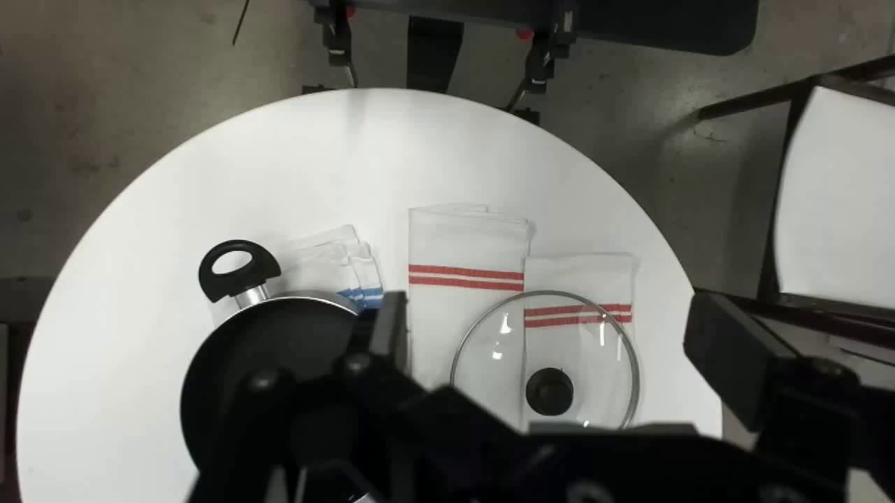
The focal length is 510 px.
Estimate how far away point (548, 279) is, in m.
0.668
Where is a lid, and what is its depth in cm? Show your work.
Location: (545, 367)
Edge pixels: (453, 363), (636, 357)
Span in pixels = √((636 - 453)² + (363 - 357)²) = 183 px
Actual span ≈ 24.3 cm
Distance from the camera = focal length · actual span / span in pixels = 510 · 24.3 / 183 = 67.7 cm
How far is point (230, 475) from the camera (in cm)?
8.4
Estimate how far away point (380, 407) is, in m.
0.102
